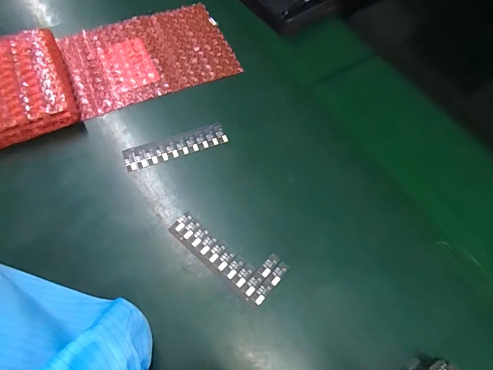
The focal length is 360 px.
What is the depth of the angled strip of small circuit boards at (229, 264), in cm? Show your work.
Endpoints: (184, 212), (273, 289)
Real size ~ 9.9 cm
Size in pixels = sqrt((273 - 184)**2 + (289 - 212)**2) = 118 px
Distance from the camera = focal length * real size / size in pixels = 360 * 9.9 / 118 = 30.2 cm
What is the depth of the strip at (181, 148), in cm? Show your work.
Endpoints: (124, 161), (225, 132)
Real size ~ 10.2 cm
Size in pixels = sqrt((225 - 124)**2 + (161 - 132)**2) = 105 px
Distance from the camera = focal length * real size / size in pixels = 360 * 10.2 / 105 = 35.0 cm
